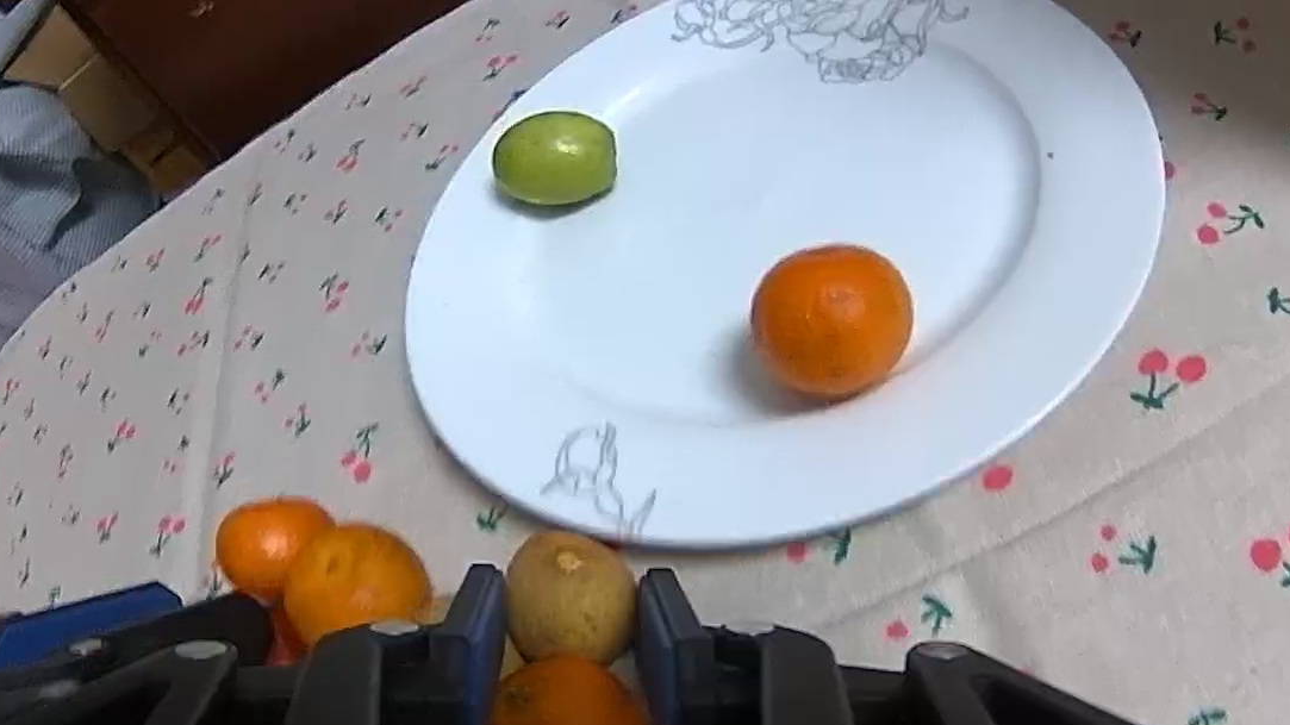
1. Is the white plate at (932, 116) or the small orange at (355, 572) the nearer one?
the small orange
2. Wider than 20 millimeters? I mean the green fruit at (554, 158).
yes
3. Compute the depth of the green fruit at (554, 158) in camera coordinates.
approximately 24.6 centimeters
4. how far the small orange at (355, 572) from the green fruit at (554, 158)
approximately 12.7 centimeters
